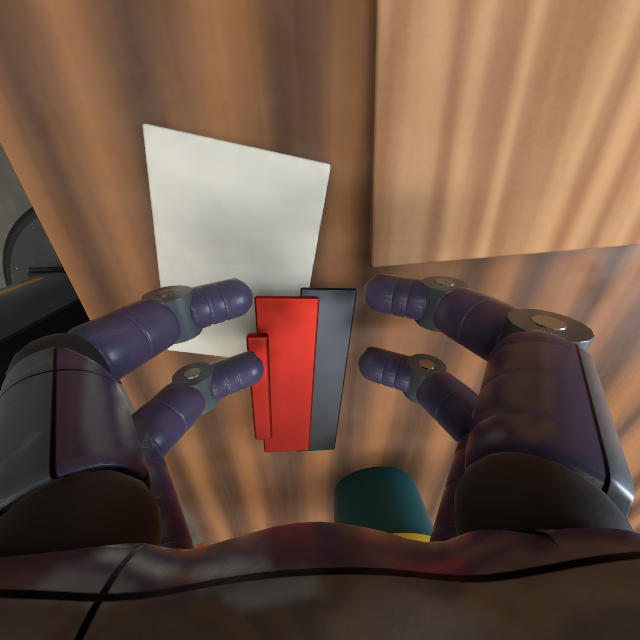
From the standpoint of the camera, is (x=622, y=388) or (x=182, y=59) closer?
(x=182, y=59)

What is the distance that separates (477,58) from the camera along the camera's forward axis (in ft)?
0.364

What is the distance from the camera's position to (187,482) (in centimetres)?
26.0

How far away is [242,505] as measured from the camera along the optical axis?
0.284m

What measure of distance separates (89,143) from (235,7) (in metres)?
0.090

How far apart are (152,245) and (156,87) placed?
7.3 centimetres

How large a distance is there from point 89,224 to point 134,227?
0.077 ft

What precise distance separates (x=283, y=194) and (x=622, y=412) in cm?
34.7

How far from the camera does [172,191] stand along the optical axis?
134 millimetres

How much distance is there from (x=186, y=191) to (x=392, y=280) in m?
0.114

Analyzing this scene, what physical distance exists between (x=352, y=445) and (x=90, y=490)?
0.234m

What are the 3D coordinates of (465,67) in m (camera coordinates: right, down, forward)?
(0.063, -0.109, 0.112)

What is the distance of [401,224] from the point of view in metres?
0.142

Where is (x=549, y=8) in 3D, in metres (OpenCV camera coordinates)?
(0.092, -0.125, 0.105)

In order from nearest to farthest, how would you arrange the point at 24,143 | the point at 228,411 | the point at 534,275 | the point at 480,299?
the point at 480,299 → the point at 24,143 → the point at 534,275 → the point at 228,411

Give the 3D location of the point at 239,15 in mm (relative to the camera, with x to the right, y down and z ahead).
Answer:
(-33, -125, 107)

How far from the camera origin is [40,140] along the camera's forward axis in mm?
124

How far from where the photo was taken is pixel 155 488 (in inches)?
3.26

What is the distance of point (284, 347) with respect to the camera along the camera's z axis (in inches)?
6.94

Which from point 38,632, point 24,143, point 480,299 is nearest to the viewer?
point 38,632

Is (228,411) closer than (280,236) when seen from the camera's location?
No

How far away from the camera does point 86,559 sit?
0.030 metres

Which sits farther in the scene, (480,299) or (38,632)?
(480,299)
